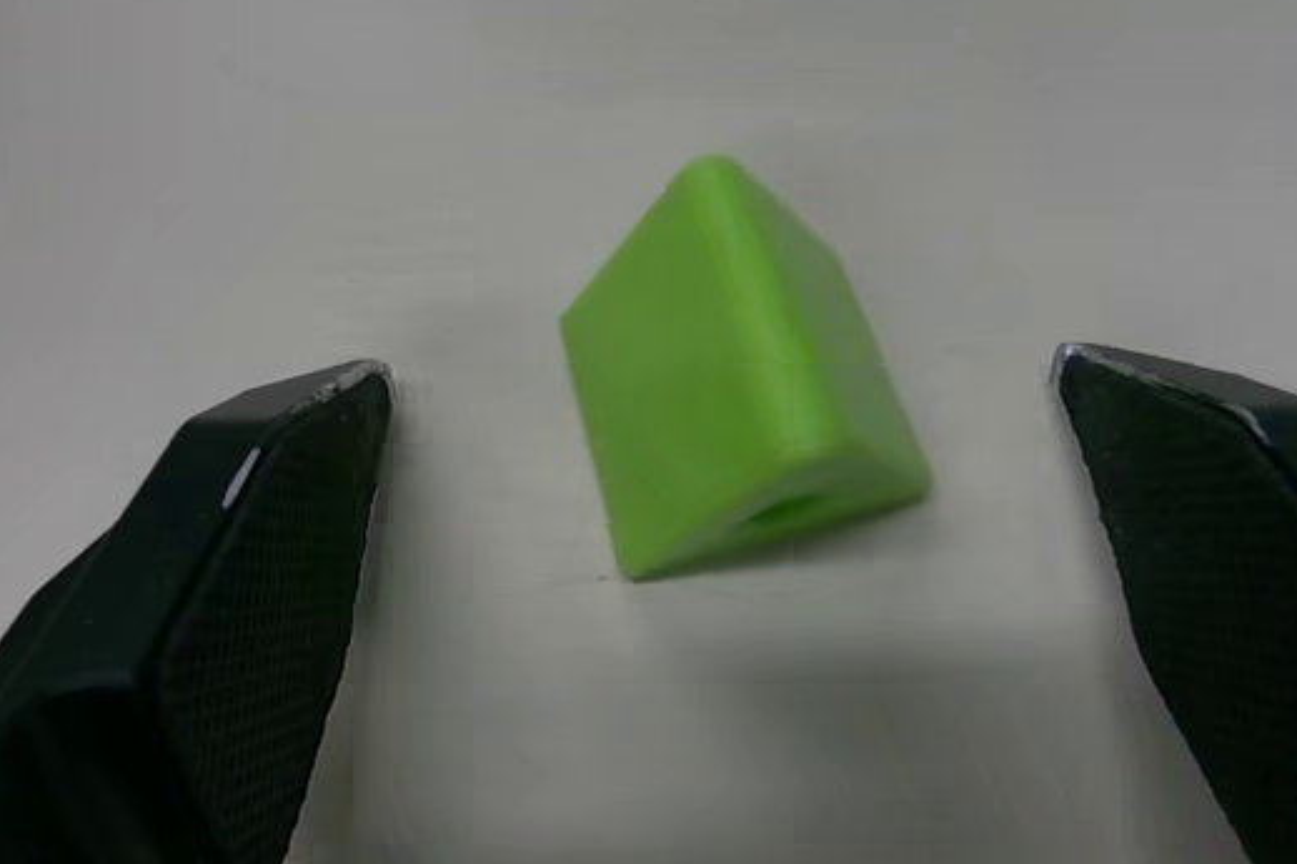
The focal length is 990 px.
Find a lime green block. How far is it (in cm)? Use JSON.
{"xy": [739, 369], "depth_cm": 7.6}
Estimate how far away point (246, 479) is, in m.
0.07
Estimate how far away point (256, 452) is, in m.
0.07
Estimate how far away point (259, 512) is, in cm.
6.8
